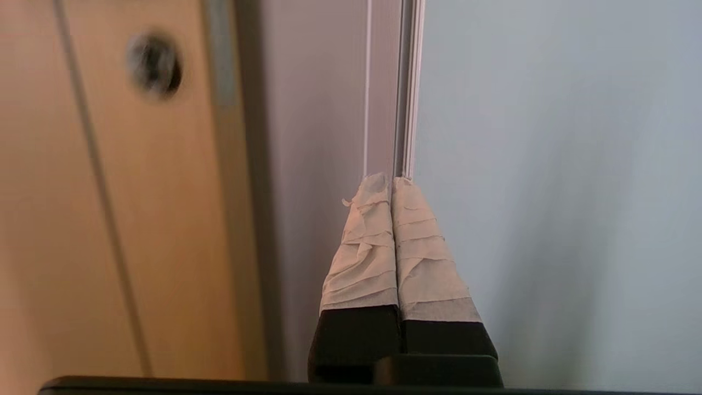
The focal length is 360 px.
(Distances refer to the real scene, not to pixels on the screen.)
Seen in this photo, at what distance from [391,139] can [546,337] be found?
0.487 m

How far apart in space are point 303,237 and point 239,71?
11.69 inches

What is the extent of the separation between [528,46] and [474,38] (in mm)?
79

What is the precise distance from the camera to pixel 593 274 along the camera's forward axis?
0.627 m

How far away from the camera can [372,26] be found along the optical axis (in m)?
0.514

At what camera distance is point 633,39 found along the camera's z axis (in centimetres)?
50.2

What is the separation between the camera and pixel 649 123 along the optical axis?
0.534 m

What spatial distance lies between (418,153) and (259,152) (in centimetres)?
26.9

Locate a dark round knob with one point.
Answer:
[154,63]

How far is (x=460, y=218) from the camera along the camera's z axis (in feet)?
2.070

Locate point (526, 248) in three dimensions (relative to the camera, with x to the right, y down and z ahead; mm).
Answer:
(314, 81, 631)

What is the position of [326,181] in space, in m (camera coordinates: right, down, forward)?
(-0.038, -0.036, 0.609)

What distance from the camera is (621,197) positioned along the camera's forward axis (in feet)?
1.890

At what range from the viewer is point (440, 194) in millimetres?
623

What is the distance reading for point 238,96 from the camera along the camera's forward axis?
55.5cm
